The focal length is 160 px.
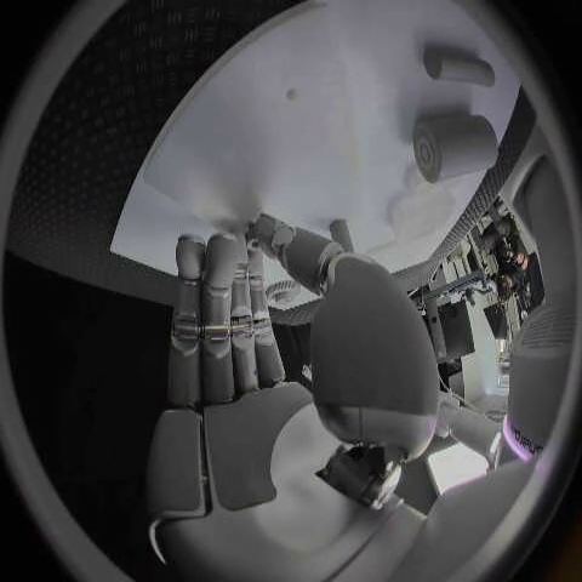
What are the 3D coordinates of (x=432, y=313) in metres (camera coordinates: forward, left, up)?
(0.828, -0.959, -0.129)

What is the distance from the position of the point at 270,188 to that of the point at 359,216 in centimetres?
9.2

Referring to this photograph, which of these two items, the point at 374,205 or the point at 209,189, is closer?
the point at 209,189

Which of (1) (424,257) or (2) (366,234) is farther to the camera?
(1) (424,257)

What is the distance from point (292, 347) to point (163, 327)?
1704mm

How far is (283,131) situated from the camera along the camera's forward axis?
70mm

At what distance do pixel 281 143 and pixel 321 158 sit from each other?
2.7 cm

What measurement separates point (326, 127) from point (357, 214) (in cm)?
8.2

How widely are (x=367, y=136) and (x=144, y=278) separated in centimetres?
27.8

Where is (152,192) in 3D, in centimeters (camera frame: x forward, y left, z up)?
(7.7, 8.9, 5.1)

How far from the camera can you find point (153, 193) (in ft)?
0.258

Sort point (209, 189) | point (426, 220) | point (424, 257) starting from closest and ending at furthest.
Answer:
point (209, 189) → point (426, 220) → point (424, 257)

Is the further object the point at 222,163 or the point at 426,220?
the point at 426,220

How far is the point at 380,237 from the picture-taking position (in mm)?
180

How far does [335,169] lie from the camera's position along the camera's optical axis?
9.6cm

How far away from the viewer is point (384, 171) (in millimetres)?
100

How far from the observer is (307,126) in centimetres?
7.0

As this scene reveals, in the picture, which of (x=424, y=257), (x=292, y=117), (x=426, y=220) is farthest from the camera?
(x=424, y=257)

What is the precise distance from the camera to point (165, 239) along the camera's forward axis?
121 millimetres

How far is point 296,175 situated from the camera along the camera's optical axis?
95mm

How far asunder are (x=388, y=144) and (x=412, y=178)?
47 millimetres

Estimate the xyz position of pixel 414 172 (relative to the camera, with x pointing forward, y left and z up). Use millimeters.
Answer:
(99, -106, 78)

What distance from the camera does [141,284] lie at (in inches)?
7.36
